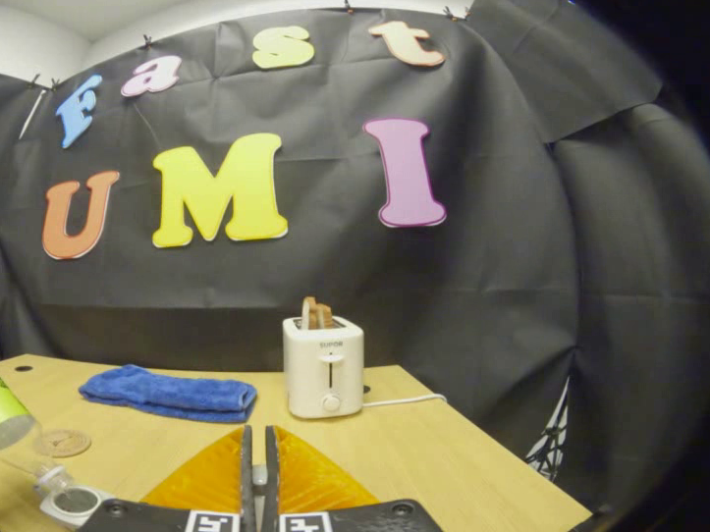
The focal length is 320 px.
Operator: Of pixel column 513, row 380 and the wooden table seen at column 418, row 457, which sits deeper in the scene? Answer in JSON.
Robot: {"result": "pixel column 513, row 380"}
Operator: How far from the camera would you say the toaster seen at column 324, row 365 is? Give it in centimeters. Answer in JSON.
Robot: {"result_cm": 46.2}
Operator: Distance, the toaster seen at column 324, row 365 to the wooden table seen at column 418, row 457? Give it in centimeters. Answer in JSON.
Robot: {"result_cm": 21.7}
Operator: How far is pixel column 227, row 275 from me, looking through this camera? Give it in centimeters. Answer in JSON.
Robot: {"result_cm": 69.3}
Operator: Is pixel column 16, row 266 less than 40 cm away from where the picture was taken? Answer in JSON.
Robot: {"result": false}
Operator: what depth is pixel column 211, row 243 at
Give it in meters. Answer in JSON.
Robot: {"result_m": 0.703}
